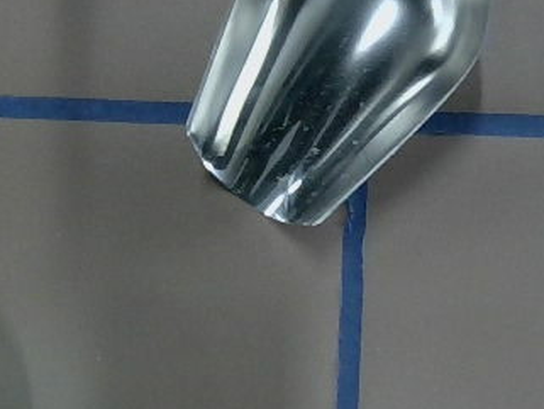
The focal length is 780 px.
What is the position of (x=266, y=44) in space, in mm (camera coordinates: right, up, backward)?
(-2, 66, -327)

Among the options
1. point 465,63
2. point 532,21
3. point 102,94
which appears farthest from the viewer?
point 102,94

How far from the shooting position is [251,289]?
0.35 meters

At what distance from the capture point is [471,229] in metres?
0.34

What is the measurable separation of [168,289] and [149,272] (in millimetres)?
11

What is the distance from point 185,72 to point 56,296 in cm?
11.7

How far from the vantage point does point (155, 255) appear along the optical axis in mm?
362

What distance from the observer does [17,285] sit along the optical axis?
0.37 m

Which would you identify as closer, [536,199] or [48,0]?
[536,199]

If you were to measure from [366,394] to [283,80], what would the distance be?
0.14 m

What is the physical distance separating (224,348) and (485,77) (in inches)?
6.61

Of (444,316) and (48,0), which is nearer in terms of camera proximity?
(444,316)

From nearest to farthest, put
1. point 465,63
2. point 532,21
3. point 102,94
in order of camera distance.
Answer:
point 465,63
point 532,21
point 102,94

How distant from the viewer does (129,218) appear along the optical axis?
0.36 meters

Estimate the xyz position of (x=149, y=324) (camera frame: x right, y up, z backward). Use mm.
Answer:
(-54, -54, -362)

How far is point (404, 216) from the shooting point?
34.4 centimetres

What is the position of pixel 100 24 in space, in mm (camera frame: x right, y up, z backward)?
(-76, 81, -365)

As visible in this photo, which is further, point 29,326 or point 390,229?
point 29,326

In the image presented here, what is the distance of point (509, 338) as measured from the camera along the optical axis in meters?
0.34

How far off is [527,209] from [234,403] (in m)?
0.16

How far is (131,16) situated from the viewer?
0.36 m

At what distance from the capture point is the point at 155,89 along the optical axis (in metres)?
0.36

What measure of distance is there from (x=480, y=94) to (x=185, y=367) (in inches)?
7.07
